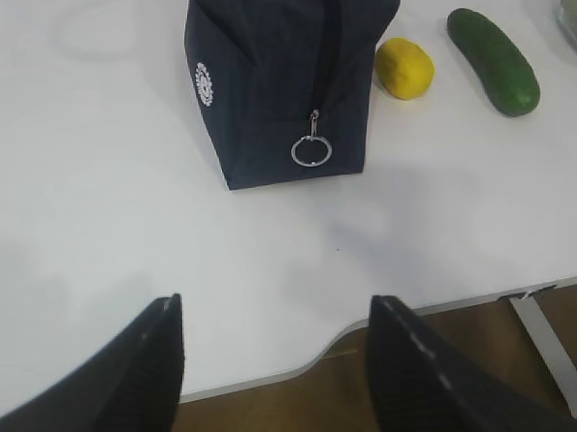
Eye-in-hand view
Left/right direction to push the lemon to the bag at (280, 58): left.
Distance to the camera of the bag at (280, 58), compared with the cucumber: closer.
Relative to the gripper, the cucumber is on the right.
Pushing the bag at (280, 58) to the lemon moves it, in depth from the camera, farther
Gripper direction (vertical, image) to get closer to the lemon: up.
